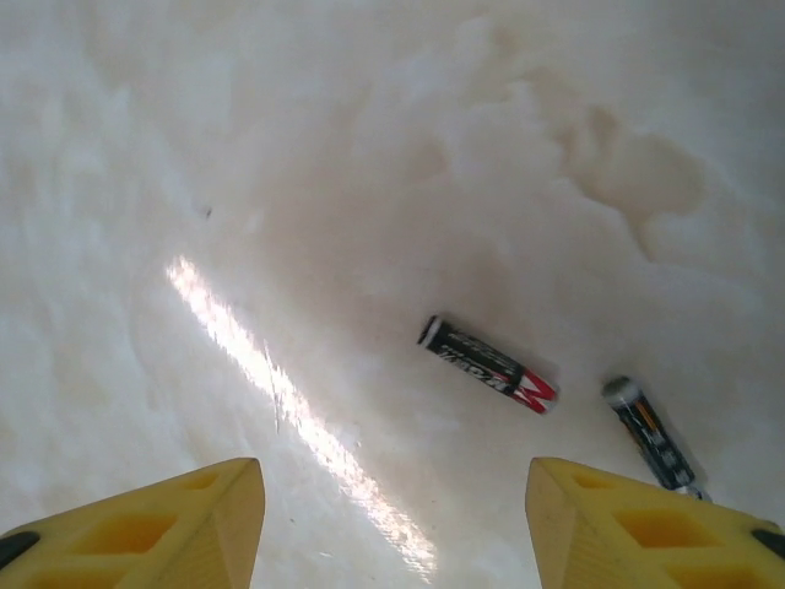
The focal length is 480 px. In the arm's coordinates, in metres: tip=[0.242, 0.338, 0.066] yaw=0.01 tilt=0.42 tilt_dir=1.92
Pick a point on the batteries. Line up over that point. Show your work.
Batteries: at (487, 363)
Spot straight below the gripper: (420, 404)
Error right in the image: about 0.020 m
Error up in the image: about 0.015 m
Image right, in the arm's axes = (cos(yaw), sin(yaw)) = (cos(0.01), sin(0.01)) = (1.000, 0.010)
Image up, in the arm's axes = (-sin(yaw), cos(yaw)) = (-0.010, 1.000)
Move = error right * image right + error up * image up = 0.020 * (1.000, 0.010) + 0.015 * (-0.010, 1.000) = (0.020, 0.015) m
New position = tip + move = (0.242, 0.338) + (0.020, 0.015) = (0.262, 0.353) m
Distance to move = sqrt(0.020^2 + 0.015^2) = 0.025 m
Lined up before moving (within 0.02 m)? 0.025 >= 0.02, so no
